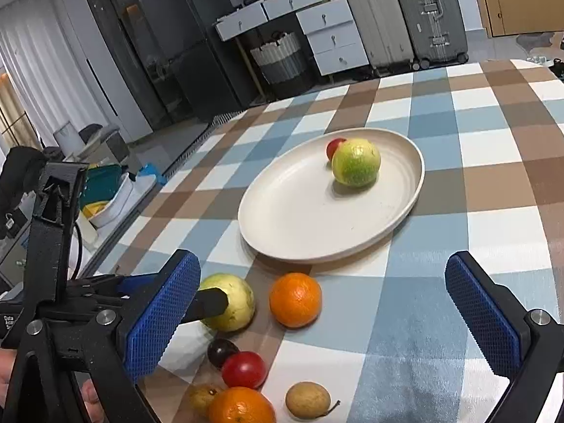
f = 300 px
If this picture were rotated 90 degrees counterclockwise, which of the big green-yellow mottled fruit at (356, 162) or the red tomato at (245, 369) would be further left?
1. the red tomato
2. the big green-yellow mottled fruit
-> 2
With scissors working down from the picture's top, which of the red tomato at (245, 369) or the orange at (296, 296) do they reach first?
1. the red tomato
2. the orange
-> 2
Which of the big green-yellow mottled fruit at (356, 162) or the orange at (296, 296) survives longer if the picture is cropped upward from its bottom?
1. the orange
2. the big green-yellow mottled fruit
-> 2
If you subtract the horizontal image position of the big green-yellow mottled fruit at (356, 162) from that of the red tomato at (245, 369), measured from the left edge, is the result positive?
1. no
2. yes
-> 1
